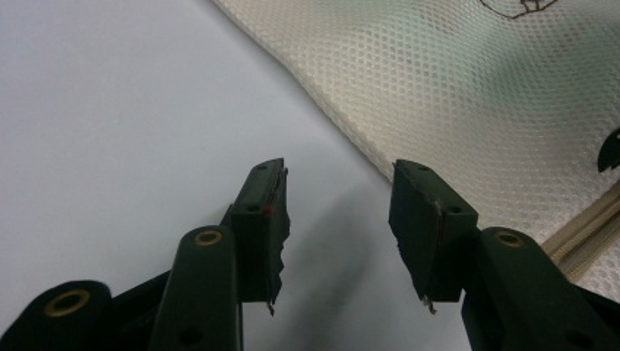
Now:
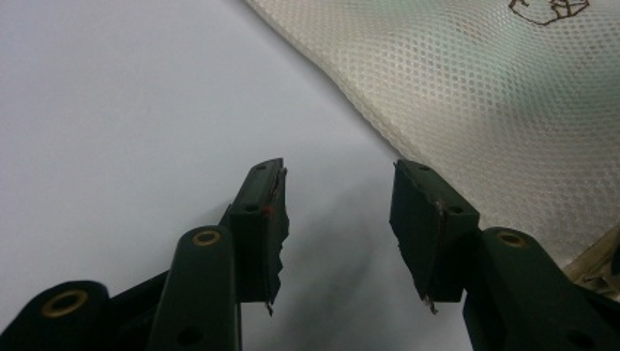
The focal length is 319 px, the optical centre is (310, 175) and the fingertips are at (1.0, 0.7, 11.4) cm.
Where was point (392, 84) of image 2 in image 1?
[352, 78]
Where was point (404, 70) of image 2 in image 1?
[365, 65]
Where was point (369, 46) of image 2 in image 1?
[329, 41]
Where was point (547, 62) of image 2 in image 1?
[514, 55]
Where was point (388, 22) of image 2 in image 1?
[350, 16]
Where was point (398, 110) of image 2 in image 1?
[357, 105]
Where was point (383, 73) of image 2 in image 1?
[344, 68]
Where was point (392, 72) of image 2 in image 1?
[353, 66]
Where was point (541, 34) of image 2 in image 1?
[510, 27]
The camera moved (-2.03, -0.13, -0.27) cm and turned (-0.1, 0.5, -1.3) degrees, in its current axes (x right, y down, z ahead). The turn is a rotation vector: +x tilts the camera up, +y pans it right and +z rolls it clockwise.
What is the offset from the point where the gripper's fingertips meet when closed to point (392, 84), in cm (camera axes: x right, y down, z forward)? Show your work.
Same point in image 1: (352, 78)
Lens distortion: small
Without the rotation = (352, 78) rotated by (0.1, -0.5, 1.3) degrees = (351, 78)
Shift in x = 351 - 392 = -41 px
Pixels from centre = 351 - 310 = 41 px
Depth = (focal length * move right - pixels from centre * move ahead) / shift = (319 * (-2.03) - 41 * (-0.27)) / (-41) = (-647.57 - (-11.07)) / (-41) = -636.5 / (-41) = 15.5 cm
Right of the camera = (x - centre x) * depth / focal length = (392 - 310) * 15.5 / 319 = 4.0 cm
Down from the camera = (y - centre y) * depth / focal length = (84 - 175) * 15.5 / 319 = -4.4 cm
From the fingertips = (right, down, depth) - fingertips = (4.0, -4.4, 15.5) - (1.0, 0.7, 11.4) = (3.0, -5.1, 4.1) cm
Is that point where the fingertips would close? no
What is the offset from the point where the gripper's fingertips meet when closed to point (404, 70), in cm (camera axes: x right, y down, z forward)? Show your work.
Same point in image 1: (365, 65)
Lens distortion: small
Without the rotation = (365, 65) rotated by (0.1, -0.5, 1.3) degrees = (365, 66)
Shift in x = 365 - 404 = -39 px
Pixels from centre = 365 - 310 = 55 px
Depth = (focal length * move right - pixels from centre * move ahead) / shift = (319 * (-2.03) - 55 * (-0.27)) / (-39) = (-647.57 - (-14.85)) / (-39) = -632.72 / (-39) = 16.2 cm
Right of the camera = (x - centre x) * depth / focal length = (404 - 310) * 16.2 / 319 = 4.8 cm
Down from the camera = (y - centre y) * depth / focal length = (70 - 175) * 16.2 / 319 = -5.3 cm
From the fingertips = (right, down, depth) - fingertips = (4.8, -5.3, 16.2) - (1.0, 0.7, 11.4) = (3.8, -6.0, 4.8) cm
Is that point where the fingertips would close? no
